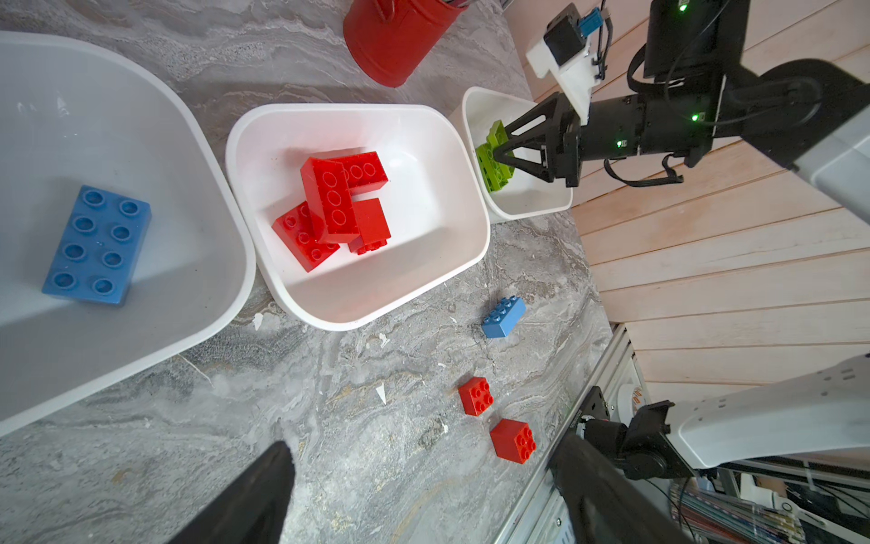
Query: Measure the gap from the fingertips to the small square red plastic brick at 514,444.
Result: About 12.1 inches
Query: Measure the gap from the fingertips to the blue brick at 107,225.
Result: About 9.0 inches
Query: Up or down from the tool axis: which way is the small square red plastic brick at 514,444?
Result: Down
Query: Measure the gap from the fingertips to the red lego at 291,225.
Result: About 8.4 inches
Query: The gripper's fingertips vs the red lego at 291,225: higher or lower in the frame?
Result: Lower
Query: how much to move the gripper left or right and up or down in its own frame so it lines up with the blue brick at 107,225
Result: 7.7 inches to the left, 1.2 inches up
